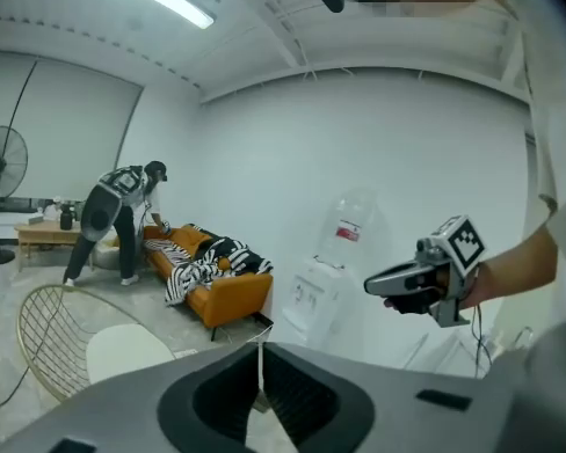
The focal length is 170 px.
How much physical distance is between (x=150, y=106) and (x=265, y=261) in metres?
2.94

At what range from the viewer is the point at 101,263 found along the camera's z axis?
1.35m

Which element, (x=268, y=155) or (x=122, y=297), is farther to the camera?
(x=268, y=155)

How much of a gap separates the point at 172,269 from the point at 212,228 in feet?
2.79

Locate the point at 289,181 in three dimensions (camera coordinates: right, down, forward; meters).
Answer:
(0.065, -0.437, 1.703)

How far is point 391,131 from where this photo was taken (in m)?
1.29

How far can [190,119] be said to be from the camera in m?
2.60

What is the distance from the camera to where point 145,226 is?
191.4cm

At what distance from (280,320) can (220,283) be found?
1.687 feet

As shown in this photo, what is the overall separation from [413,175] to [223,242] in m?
1.70

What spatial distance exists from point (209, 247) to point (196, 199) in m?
1.17

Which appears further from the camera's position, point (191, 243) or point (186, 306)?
point (191, 243)

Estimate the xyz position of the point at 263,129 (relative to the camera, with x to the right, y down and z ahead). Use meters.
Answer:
(-0.196, -1.138, 1.946)

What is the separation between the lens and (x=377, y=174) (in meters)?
1.32

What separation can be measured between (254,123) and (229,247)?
1544 millimetres

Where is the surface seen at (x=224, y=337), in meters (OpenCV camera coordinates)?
(-0.479, 0.937, 1.236)

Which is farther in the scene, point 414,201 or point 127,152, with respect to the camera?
point 127,152

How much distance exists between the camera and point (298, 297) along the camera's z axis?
115.1 cm

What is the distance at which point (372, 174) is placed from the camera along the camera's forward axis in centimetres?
134.2

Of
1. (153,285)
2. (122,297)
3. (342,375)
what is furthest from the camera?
(153,285)

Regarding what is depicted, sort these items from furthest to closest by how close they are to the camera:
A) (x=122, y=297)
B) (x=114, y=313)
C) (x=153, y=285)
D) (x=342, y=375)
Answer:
1. (x=153, y=285)
2. (x=122, y=297)
3. (x=114, y=313)
4. (x=342, y=375)

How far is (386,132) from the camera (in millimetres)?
1305

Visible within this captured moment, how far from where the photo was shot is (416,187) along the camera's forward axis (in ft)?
3.83
